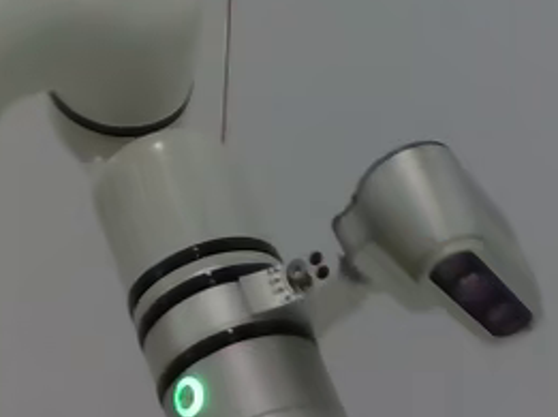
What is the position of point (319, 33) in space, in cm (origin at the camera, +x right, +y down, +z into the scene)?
(2.4, -10.3, 76.5)

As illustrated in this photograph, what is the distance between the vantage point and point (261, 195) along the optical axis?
0.763m

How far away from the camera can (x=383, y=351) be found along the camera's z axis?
0.771 m

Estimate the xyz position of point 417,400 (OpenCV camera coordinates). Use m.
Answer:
(0.084, 0.116, 0.774)

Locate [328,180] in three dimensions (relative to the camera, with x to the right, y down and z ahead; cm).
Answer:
(2.9, -1.7, 76.6)

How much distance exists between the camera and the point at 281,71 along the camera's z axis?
76.3 cm

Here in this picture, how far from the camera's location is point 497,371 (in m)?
0.779

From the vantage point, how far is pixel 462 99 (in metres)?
0.775

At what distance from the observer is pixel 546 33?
2.560 ft

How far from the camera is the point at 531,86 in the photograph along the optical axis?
78.0 cm

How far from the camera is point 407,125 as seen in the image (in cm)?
77.1

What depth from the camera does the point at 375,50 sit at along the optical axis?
76.9 cm

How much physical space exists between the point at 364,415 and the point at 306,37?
0.747ft
